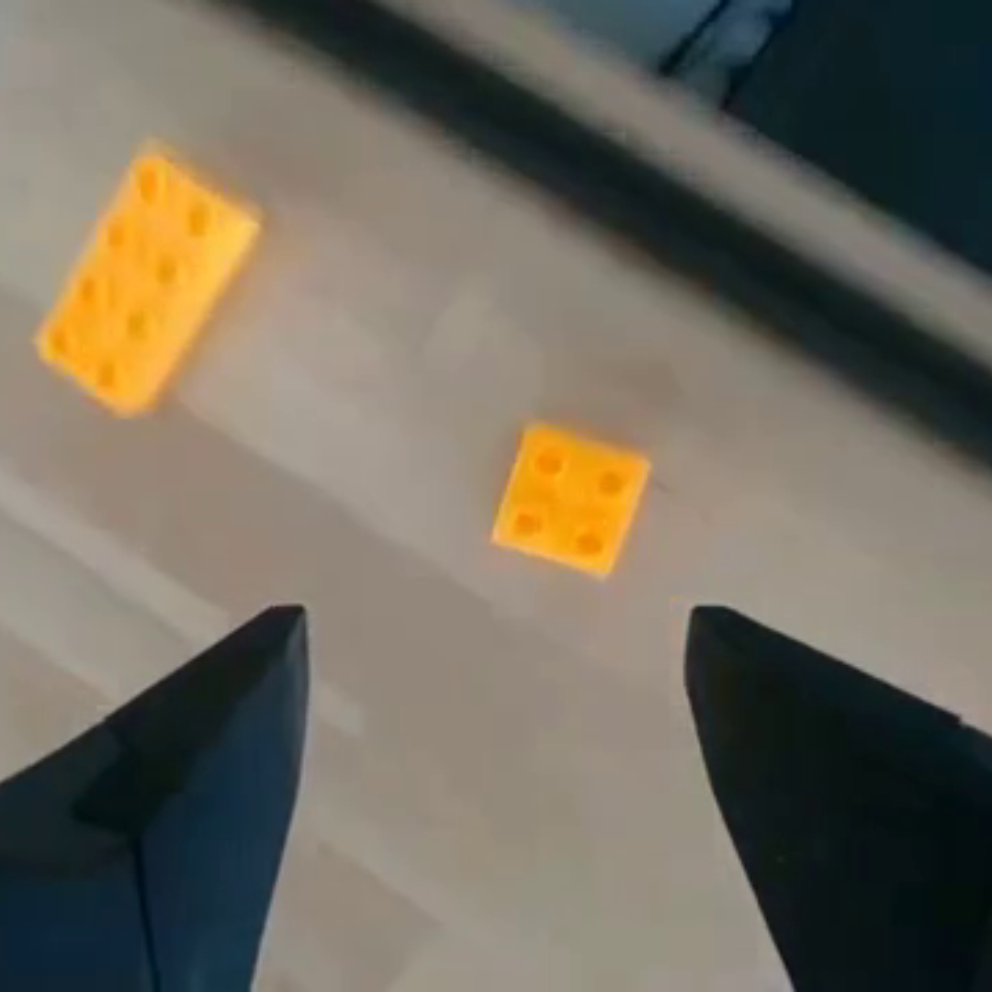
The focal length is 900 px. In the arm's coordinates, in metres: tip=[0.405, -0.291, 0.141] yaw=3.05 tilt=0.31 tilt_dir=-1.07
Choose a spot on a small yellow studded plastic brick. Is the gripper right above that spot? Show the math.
Small yellow studded plastic brick: pixel (174, 232)
Where the gripper would land: (534, 513)
Gap right in the picture ≈ -0.097 m
Gap up in the picture ≈ 0.074 m
Picture right, in the arm's axes = (cos(yaw), sin(yaw)) = (cos(3.05), sin(3.05)) = (-0.996, 0.091)
Picture up, in the arm's axes = (-sin(yaw), cos(yaw)) = (-0.091, -0.996)
Move = gap right · picture right + gap up · picture up = -0.097 · (-0.996, 0.091) + 0.074 · (-0.091, -0.996) = (0.090, -0.083) m
Target = tip + move = (0.405, -0.291) + (0.090, -0.083) = (0.495, -0.374) m
Length of the move = √(0.090² + (-0.083)²) = 0.122 m
Lined up (within 0.02 m)? 0.122 ≥ 0.02, so no
